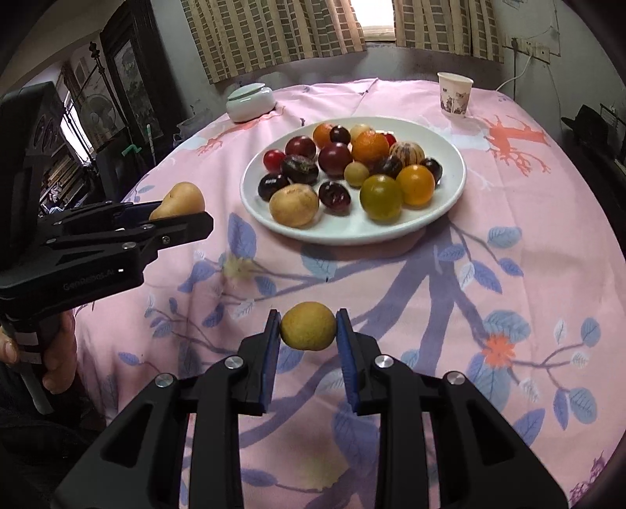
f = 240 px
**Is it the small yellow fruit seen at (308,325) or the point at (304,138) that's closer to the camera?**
the small yellow fruit seen at (308,325)

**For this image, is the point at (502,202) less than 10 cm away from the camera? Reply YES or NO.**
NO

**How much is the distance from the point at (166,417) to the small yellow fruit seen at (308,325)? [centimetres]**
about 7.5 cm

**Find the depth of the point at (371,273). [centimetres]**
about 18.5 cm

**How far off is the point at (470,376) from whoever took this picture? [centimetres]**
about 11.4 cm

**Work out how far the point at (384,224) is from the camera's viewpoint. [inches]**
about 8.1 in

